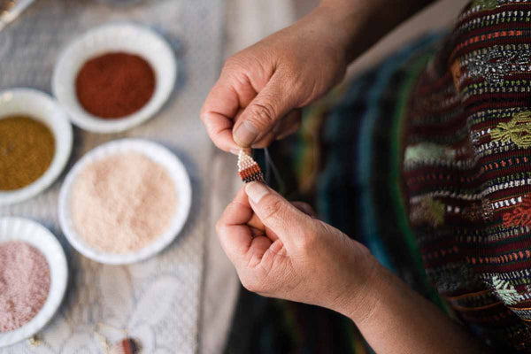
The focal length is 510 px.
Query: does the camera sit more than 53 centimetres from the bowl of spice seen at (124, 201)
Result: No
Query: What is the distance between the beaded earring seen at (249, 168) and the small white dish seen at (154, 157), measured point to point, in centimetres? Round it.
Result: Around 9 centimetres
Query: 20 centimetres — is the small white dish seen at (154, 157) closer than that to the camera?
Result: No
